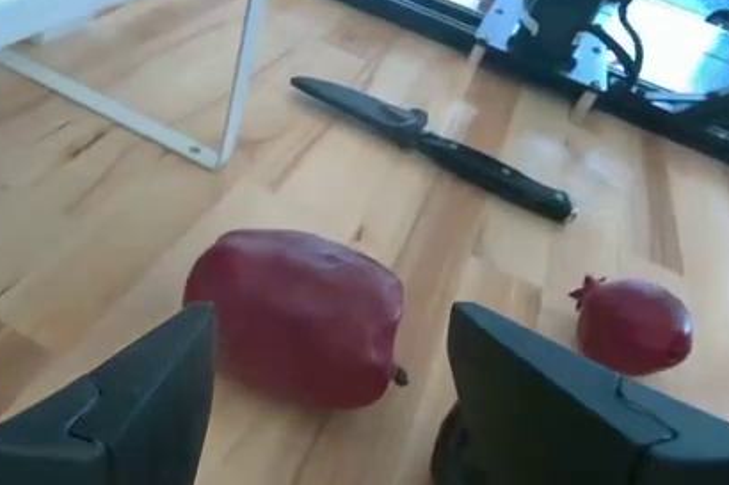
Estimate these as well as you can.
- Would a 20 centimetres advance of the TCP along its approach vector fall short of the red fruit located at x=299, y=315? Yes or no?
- no
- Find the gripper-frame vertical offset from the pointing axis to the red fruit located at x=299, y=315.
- down: 4.1 centimetres
